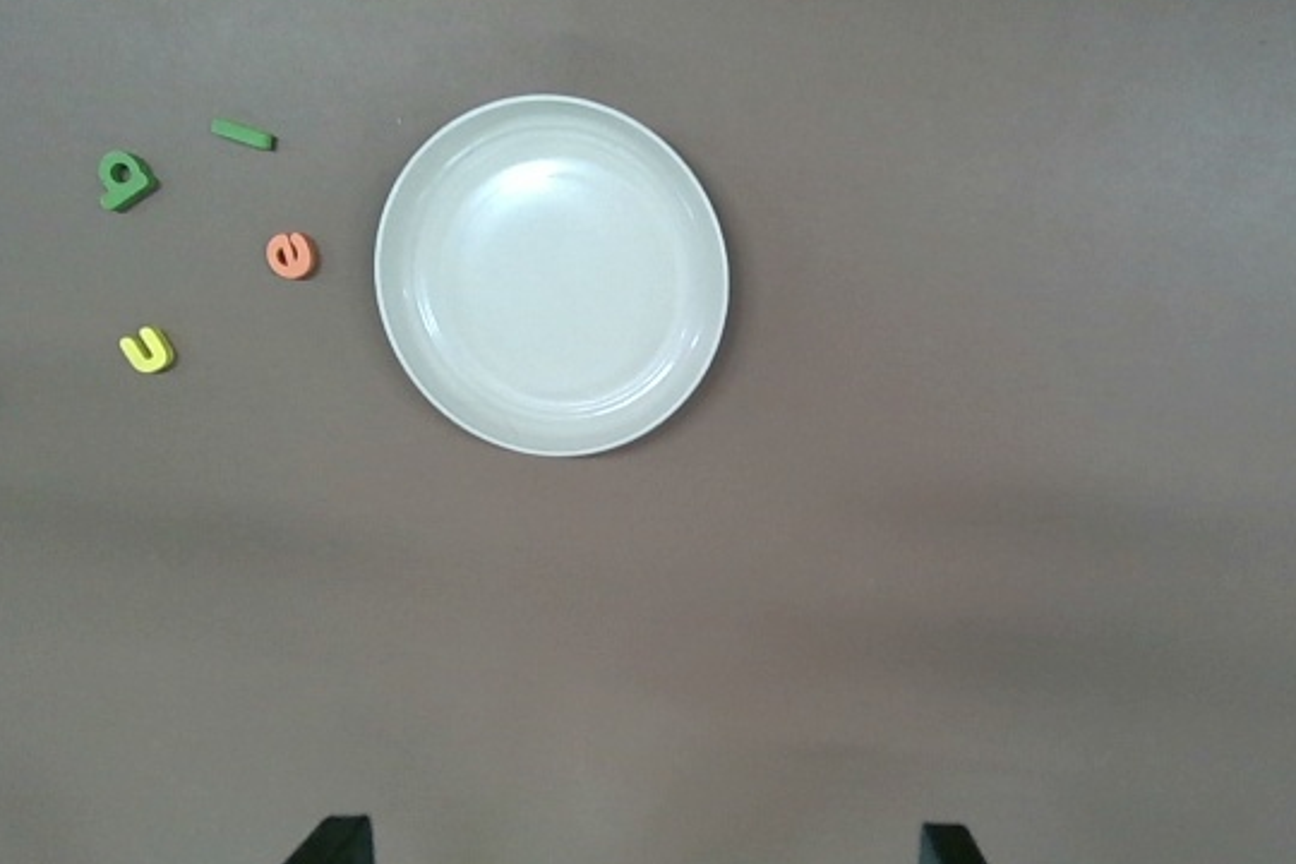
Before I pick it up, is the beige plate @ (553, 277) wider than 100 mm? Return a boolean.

true

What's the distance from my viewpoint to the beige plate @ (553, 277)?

roughly 542 mm

